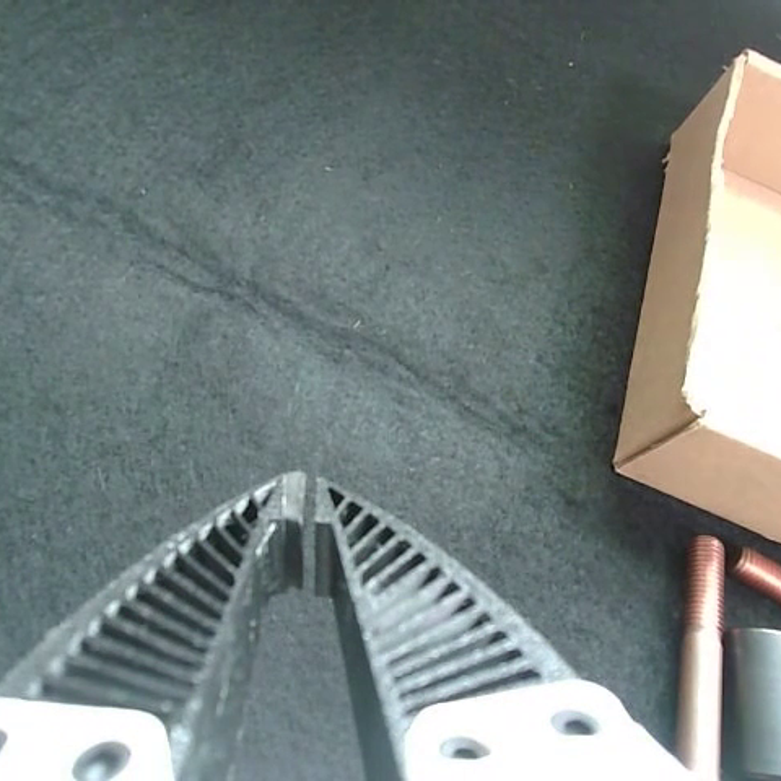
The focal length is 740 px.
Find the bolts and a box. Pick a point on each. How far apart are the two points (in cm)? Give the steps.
Bolts: pixel (702, 653), depth: about 20.8 cm
Box: pixel (698, 326), depth: about 22.2 cm
Offset in the image plane: about 9.3 cm
Depth offset = 22.2 - 20.8 = 1.4 cm
Distance = sqrt(offset in the image plane^2 + depth offset^2) = sqrt(9.3^2 + 1.4^2) = 9.4 cm
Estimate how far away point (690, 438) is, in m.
0.21
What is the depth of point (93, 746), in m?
0.07
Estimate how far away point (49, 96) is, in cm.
26.4
